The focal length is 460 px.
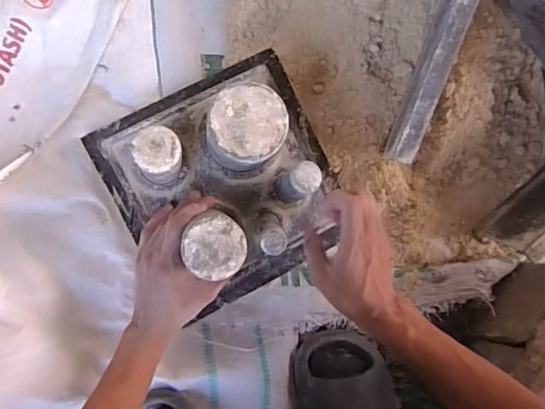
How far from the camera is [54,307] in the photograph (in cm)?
48.4

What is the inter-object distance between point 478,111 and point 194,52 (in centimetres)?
33.7

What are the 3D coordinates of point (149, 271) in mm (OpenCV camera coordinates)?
(-122, 66, 454)

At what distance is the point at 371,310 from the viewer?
1.407 ft

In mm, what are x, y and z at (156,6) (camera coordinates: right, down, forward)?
(-131, -224, 521)

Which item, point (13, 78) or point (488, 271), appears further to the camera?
point (488, 271)

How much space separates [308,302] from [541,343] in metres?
0.240

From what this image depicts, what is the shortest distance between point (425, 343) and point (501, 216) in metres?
0.242

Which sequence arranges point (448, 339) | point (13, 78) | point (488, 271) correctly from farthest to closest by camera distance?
point (488, 271)
point (13, 78)
point (448, 339)

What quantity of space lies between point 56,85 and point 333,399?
1.487ft

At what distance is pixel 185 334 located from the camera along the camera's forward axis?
51.9cm

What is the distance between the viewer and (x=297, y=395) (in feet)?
1.731

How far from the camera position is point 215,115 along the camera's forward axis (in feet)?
1.367

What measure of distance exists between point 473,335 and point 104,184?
18.49 inches

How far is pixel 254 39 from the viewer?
53.5 cm

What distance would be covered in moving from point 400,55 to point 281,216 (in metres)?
0.235

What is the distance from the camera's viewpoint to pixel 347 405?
492 millimetres

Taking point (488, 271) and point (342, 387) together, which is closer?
point (342, 387)

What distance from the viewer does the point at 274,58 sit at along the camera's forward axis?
53.4cm

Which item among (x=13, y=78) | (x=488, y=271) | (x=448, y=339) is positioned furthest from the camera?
(x=488, y=271)

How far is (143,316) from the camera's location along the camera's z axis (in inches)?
18.11

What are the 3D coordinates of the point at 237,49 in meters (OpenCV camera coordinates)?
(-0.041, -0.181, 0.536)
